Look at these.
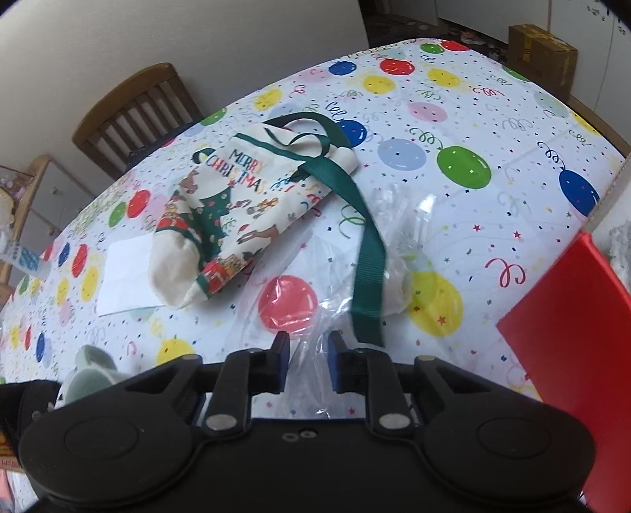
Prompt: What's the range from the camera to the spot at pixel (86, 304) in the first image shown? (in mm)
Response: Along the camera's viewing axis, the spot at pixel (86, 304) in the first image shown is 281mm out.

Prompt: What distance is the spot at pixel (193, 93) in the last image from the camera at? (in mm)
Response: Measured from the camera, the spot at pixel (193, 93) in the last image is 852mm away.

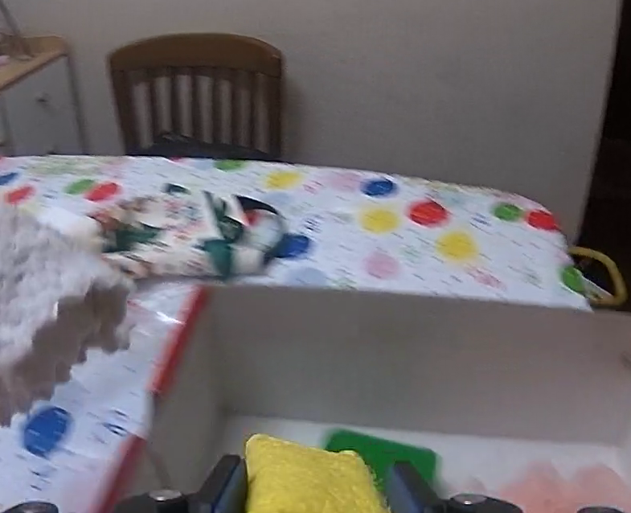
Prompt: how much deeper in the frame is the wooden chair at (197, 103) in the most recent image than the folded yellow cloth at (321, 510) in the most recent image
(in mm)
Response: Taking the folded yellow cloth at (321, 510) in the most recent image as the reference, the wooden chair at (197, 103) in the most recent image is farther away by 1286mm.

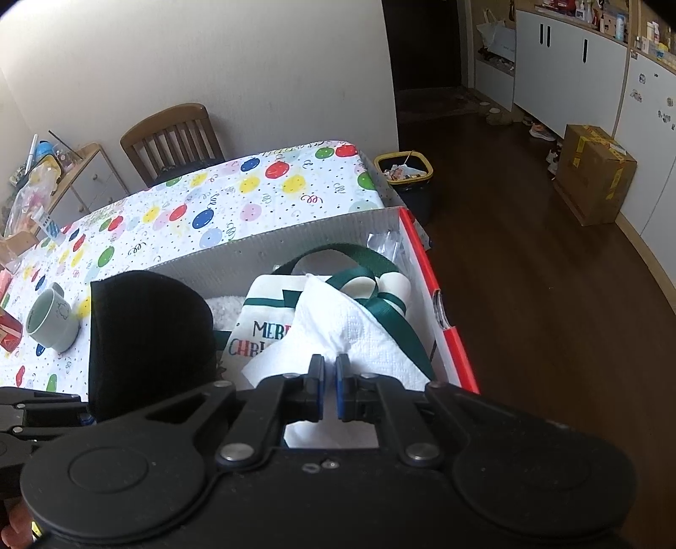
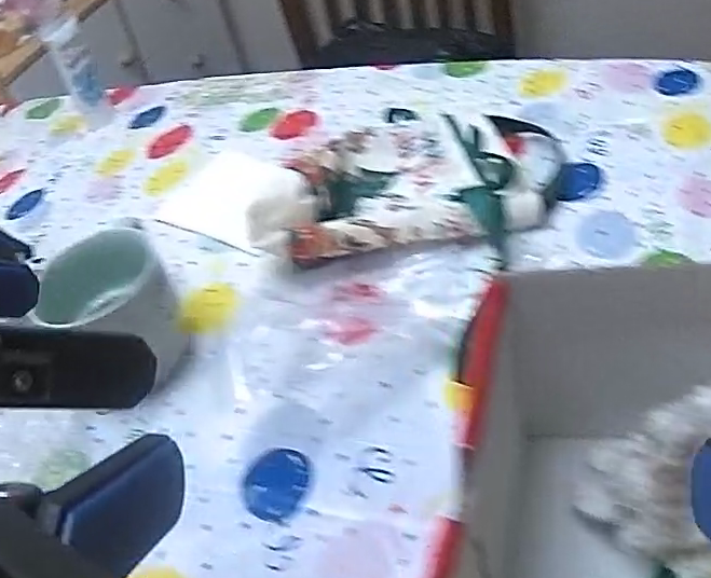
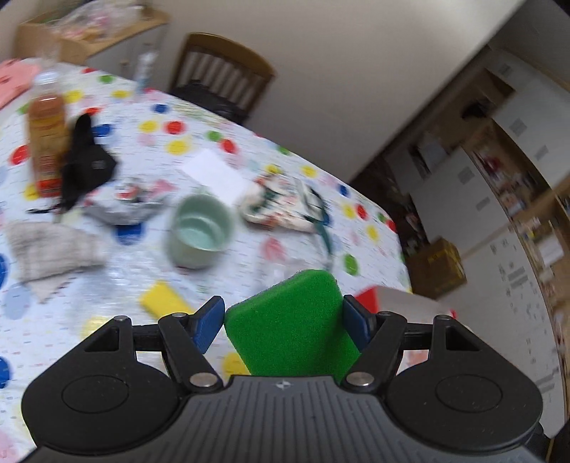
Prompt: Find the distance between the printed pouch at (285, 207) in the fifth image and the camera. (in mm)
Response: In camera coordinates, the printed pouch at (285, 207) in the fifth image has a depth of 521mm.

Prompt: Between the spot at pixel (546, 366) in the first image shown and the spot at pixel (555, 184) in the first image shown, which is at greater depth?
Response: Between the spot at pixel (546, 366) in the first image shown and the spot at pixel (555, 184) in the first image shown, the more distant from the lens is the spot at pixel (555, 184) in the first image shown.

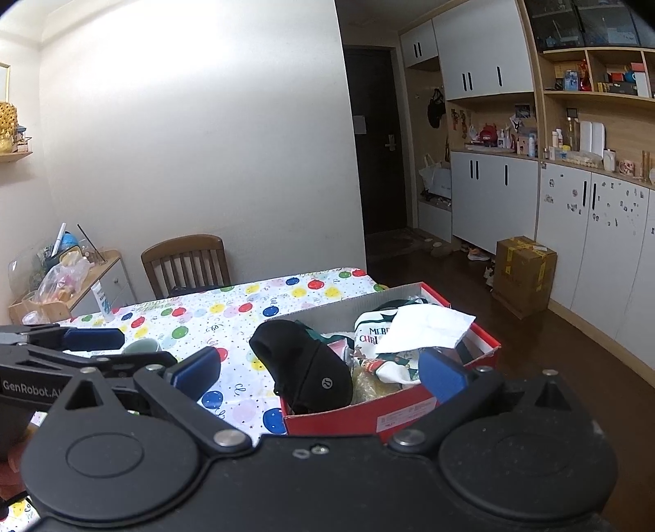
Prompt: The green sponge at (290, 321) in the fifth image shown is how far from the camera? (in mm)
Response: The green sponge at (290, 321) in the fifth image shown is at a depth of 134mm.

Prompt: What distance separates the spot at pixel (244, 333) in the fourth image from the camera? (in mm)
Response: Along the camera's viewing axis, the spot at pixel (244, 333) in the fourth image is 505mm out.

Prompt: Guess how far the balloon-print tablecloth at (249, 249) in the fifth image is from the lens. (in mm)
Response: Looking through the camera, the balloon-print tablecloth at (249, 249) in the fifth image is about 439mm away.

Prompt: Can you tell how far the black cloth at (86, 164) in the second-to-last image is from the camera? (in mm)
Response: Seen from the camera, the black cloth at (86, 164) in the second-to-last image lies at a depth of 292mm.

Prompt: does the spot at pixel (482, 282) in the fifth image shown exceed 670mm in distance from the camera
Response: yes

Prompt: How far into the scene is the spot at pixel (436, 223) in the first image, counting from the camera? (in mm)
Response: The camera is separated from the spot at pixel (436, 223) in the first image by 201mm.

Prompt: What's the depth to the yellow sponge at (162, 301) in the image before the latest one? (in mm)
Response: The camera is separated from the yellow sponge at (162, 301) in the image before the latest one by 299mm.

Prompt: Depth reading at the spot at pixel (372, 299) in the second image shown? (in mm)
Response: Along the camera's viewing axis, the spot at pixel (372, 299) in the second image shown is 332mm out.

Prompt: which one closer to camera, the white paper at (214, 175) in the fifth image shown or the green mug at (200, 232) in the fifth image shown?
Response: Between the white paper at (214, 175) in the fifth image shown and the green mug at (200, 232) in the fifth image shown, the one closer to the camera is the green mug.

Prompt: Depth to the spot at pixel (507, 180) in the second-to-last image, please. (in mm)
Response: The camera depth at the spot at pixel (507, 180) in the second-to-last image is 1835mm.

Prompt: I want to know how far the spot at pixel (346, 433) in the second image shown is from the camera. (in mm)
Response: The distance from the camera to the spot at pixel (346, 433) in the second image shown is 352mm.

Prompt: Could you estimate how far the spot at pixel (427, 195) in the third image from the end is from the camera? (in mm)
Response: The z-distance from the camera to the spot at pixel (427, 195) in the third image from the end is 544mm.

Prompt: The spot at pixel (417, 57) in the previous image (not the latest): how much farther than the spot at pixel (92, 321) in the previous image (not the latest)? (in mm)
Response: Subtracting the depth of the spot at pixel (92, 321) in the previous image (not the latest) from that of the spot at pixel (417, 57) in the previous image (not the latest) gives 682mm.

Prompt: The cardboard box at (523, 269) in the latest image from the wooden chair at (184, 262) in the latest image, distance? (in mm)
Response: The distance separating the cardboard box at (523, 269) in the latest image and the wooden chair at (184, 262) in the latest image is roughly 1941mm.

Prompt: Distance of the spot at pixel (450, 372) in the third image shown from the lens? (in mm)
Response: Seen from the camera, the spot at pixel (450, 372) in the third image shown lies at a depth of 176mm.

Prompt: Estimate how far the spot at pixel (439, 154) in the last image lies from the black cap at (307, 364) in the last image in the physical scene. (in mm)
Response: The distance of the black cap at (307, 364) in the last image from the spot at pixel (439, 154) in the last image is about 3138mm.

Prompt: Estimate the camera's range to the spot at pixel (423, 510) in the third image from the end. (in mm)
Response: The spot at pixel (423, 510) in the third image from the end sits 374mm from the camera.

